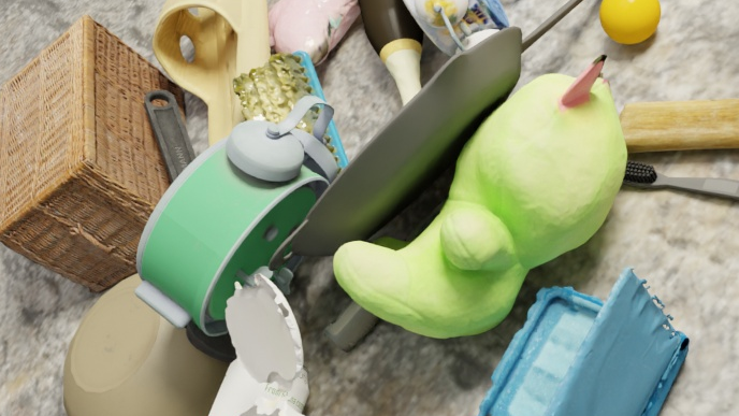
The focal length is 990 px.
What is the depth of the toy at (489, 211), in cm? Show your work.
Edges: (342, 289), (603, 57)
Real size ≈ 20.6 cm
Size in pixels = sqrt((603 - 342)^2 + (289 - 57)^2) = 349 px
Depth = focal length * real size / size in pixels = 990 * 20.6 / 349 = 58.4 cm
